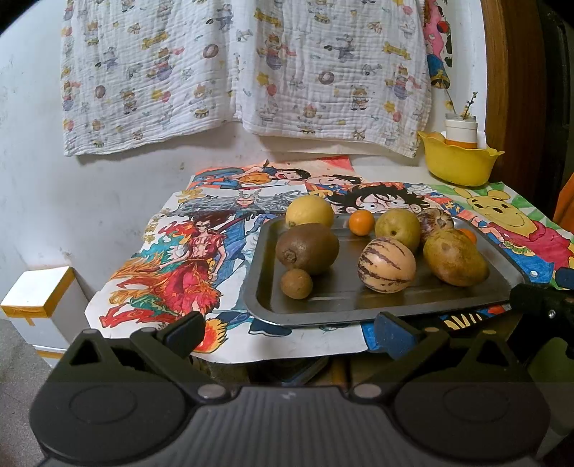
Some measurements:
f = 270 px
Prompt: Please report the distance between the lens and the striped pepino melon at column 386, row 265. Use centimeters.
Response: 21.0 centimeters

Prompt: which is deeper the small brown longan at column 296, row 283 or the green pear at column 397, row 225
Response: the green pear

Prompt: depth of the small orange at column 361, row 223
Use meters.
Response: 0.325 meters

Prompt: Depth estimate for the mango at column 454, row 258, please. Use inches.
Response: 8.4 inches

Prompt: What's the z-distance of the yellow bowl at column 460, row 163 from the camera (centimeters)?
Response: 46.4 centimeters

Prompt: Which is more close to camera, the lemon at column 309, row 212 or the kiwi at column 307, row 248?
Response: the kiwi

